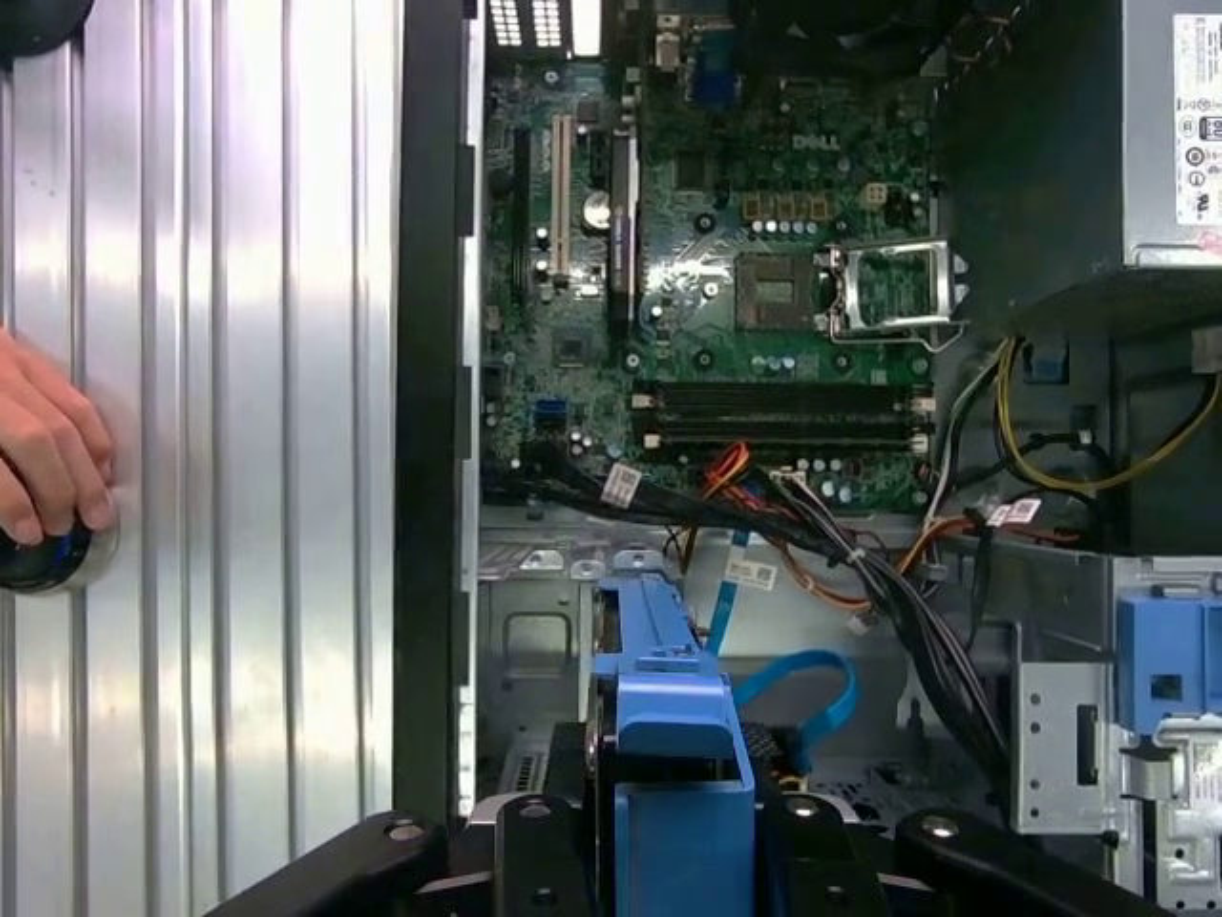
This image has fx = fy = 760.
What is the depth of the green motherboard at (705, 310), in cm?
42.1
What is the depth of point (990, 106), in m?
0.370
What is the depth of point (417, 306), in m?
0.251
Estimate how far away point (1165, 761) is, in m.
0.261
